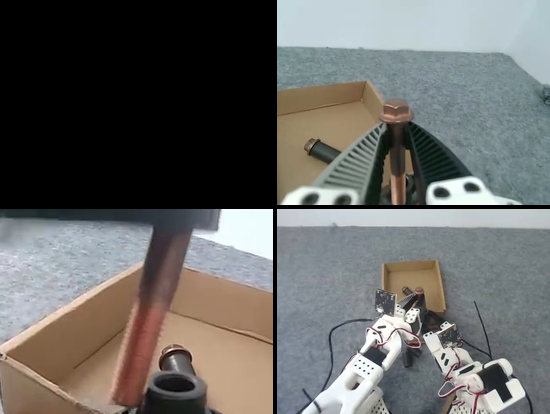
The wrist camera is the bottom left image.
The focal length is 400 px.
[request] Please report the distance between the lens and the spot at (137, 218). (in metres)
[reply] 0.067m.
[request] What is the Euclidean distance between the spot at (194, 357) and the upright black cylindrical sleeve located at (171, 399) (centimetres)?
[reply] Roughly 15.2cm in a straight line.
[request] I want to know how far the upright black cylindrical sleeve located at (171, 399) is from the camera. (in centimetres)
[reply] It's about 11.3cm away.
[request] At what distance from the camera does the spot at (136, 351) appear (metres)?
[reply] That's 0.102m.
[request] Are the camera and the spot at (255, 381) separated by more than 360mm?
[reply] Nope
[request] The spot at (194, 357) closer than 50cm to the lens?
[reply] Yep
